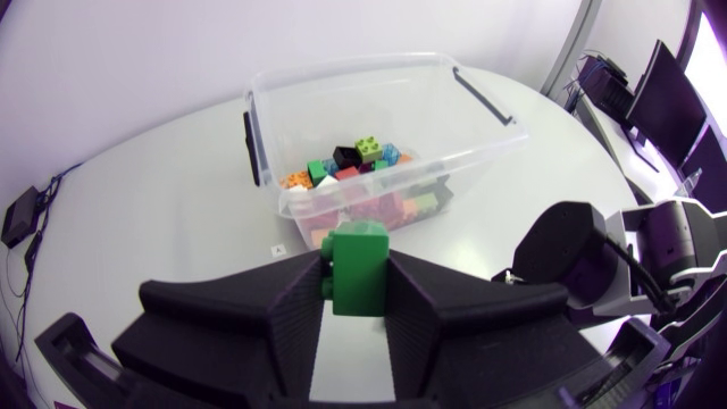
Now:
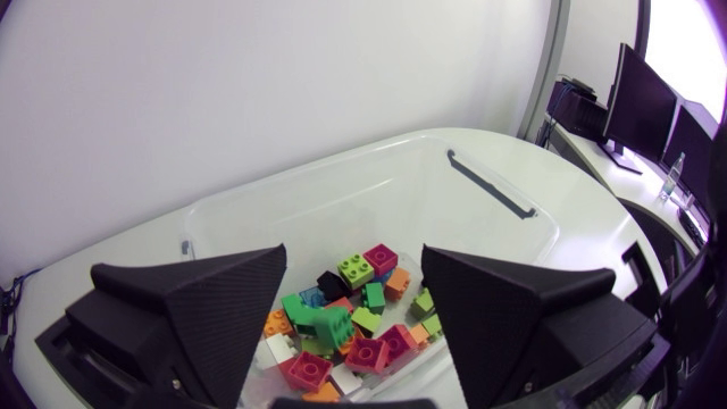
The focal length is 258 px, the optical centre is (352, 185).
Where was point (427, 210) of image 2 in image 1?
[434, 114]
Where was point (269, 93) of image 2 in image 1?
[317, 11]
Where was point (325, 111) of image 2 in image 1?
[363, 32]
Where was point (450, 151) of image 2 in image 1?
[455, 68]
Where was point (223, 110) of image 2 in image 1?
[276, 21]
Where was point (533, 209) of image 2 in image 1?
[511, 117]
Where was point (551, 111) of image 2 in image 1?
[581, 82]
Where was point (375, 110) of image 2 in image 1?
[408, 38]
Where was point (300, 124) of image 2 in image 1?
[340, 39]
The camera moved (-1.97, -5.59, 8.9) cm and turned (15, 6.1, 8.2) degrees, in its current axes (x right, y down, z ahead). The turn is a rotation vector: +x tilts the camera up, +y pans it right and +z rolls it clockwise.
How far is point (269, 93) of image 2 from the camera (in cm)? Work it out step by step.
Same point in image 1: (317, 11)
Lens distortion: too large to triangulate
Estimated depth: about 42.5 cm
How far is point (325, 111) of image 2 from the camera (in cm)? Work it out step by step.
Same point in image 1: (363, 32)
Lens distortion: too large to triangulate
Estimated depth: about 52.0 cm
